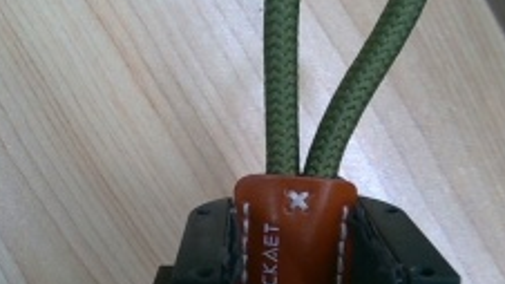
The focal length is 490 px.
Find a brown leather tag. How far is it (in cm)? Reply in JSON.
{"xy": [293, 209], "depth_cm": 8.4}
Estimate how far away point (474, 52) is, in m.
0.170
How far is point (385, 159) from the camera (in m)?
0.169
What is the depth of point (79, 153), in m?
0.162
